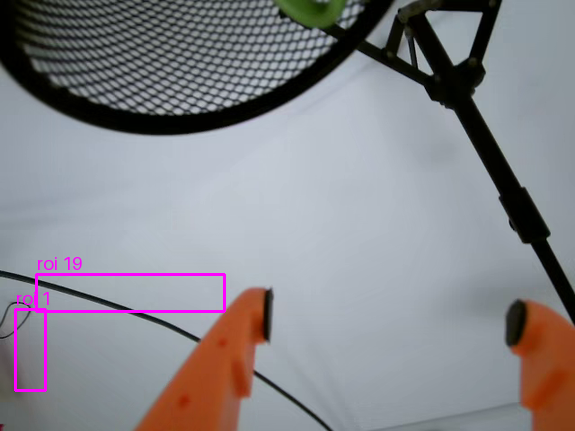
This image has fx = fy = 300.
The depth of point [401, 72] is 0.227 metres.
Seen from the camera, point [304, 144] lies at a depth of 0.375 metres.
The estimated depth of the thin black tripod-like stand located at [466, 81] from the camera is 0.225 metres.
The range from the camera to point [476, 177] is 0.325 metres.
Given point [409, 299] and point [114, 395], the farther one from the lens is point [114, 395].
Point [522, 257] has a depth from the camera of 0.327 metres.
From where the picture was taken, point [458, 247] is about 0.342 metres away.
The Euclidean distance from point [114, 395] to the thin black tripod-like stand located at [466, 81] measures 0.727 metres.
